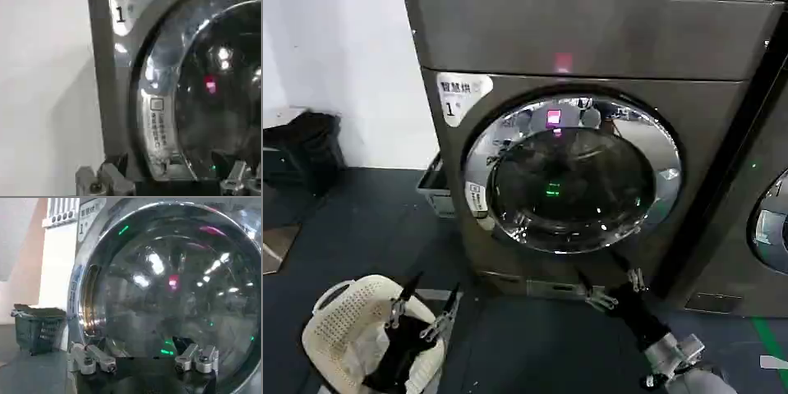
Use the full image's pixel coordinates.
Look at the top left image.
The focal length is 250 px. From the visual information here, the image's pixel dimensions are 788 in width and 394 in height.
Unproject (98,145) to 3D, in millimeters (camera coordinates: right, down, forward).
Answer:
(-161, 246, 1337)

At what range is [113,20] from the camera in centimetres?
51.8

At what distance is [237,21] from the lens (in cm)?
52.5

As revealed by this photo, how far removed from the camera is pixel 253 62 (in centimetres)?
55.1

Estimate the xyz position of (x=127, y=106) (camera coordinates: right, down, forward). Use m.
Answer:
(-0.004, 0.017, 0.519)

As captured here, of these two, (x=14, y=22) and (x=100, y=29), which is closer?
(x=100, y=29)

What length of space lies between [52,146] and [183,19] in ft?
3.45

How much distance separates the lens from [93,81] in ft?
4.45

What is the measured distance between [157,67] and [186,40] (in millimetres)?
83

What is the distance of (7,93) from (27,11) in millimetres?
439

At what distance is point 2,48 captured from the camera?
1.37 metres

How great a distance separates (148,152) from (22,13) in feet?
3.92

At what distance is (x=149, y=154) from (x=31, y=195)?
1.05 meters

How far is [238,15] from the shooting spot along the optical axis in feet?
1.70

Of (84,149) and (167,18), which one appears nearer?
(167,18)

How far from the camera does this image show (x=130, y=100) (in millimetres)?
519

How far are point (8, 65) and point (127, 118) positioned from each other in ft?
3.52

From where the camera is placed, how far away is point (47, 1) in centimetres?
138.3

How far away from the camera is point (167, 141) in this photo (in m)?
0.51

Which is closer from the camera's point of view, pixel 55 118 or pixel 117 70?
pixel 117 70

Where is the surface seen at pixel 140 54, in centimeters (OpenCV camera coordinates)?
(2.2, -8.9, 51.8)
